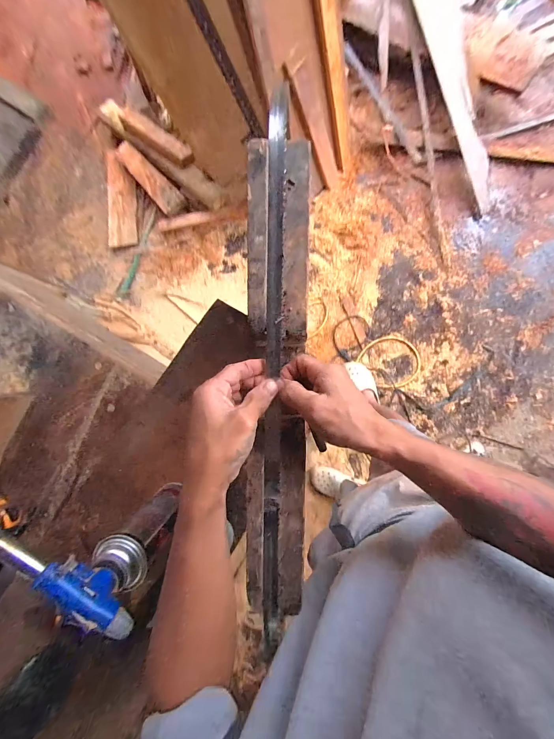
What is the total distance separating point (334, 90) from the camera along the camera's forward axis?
104.3 centimetres

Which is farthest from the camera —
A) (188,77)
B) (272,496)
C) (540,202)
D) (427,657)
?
(540,202)

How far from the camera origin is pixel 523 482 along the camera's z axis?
27.5 cm

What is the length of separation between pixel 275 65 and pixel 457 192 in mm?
883

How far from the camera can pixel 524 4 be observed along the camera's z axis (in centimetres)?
128.4

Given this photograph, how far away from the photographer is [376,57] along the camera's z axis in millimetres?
1325

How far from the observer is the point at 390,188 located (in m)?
1.333

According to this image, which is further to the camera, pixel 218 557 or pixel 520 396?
pixel 520 396

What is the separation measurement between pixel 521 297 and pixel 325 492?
113.9 cm

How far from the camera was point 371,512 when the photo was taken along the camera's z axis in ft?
1.668

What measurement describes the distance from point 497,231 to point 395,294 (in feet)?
1.562

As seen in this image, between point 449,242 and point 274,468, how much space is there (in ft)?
4.461

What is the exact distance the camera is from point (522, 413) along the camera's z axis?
4.065ft

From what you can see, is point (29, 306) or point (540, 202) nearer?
point (29, 306)

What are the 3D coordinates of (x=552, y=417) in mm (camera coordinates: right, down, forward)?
(1104, 194, 1216)

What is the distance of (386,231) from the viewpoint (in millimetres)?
1330

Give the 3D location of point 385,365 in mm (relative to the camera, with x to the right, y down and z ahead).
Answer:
(472, -18, 1323)

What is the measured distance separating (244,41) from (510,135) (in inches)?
43.83

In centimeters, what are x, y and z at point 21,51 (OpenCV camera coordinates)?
(-128.7, -160.6, 153.2)

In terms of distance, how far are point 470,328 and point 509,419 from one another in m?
0.404

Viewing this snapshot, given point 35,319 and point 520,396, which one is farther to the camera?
point 520,396

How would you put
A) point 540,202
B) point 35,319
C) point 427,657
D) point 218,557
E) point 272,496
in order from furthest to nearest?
point 540,202 > point 35,319 > point 272,496 > point 218,557 > point 427,657

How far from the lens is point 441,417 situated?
1282 mm
